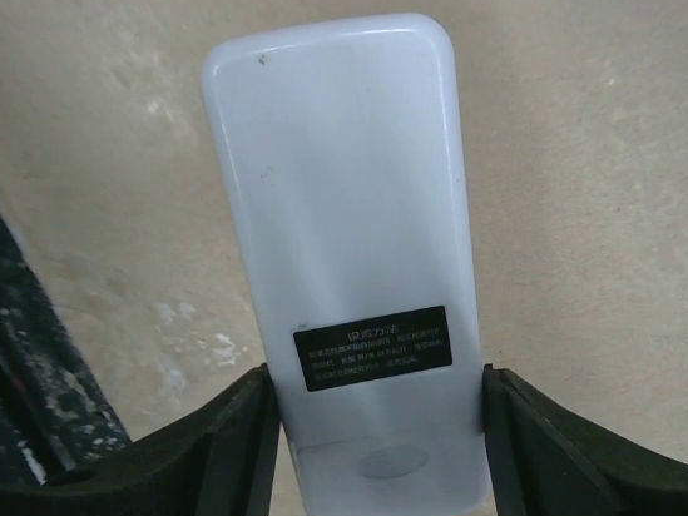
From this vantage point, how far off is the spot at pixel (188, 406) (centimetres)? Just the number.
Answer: 21.6
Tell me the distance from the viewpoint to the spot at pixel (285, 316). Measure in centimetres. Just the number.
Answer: 12.6
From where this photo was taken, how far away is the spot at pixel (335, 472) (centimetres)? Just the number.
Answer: 13.9
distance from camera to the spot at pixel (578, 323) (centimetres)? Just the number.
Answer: 19.1
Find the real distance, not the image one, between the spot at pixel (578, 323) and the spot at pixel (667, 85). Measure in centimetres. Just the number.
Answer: 8.6
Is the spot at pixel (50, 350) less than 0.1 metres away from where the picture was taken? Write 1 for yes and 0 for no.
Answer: 0
